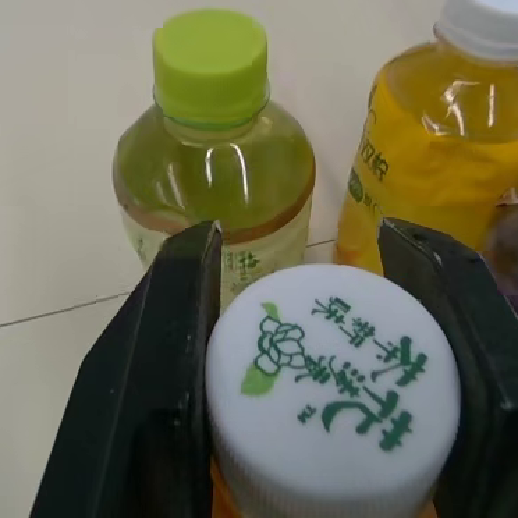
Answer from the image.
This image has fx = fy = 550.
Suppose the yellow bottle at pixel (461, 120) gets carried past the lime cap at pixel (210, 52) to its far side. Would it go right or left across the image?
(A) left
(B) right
(A) left
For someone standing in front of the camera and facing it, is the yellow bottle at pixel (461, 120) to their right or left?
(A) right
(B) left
(B) left
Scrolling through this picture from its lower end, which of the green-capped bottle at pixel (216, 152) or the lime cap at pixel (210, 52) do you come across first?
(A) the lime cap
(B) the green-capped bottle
(B) the green-capped bottle
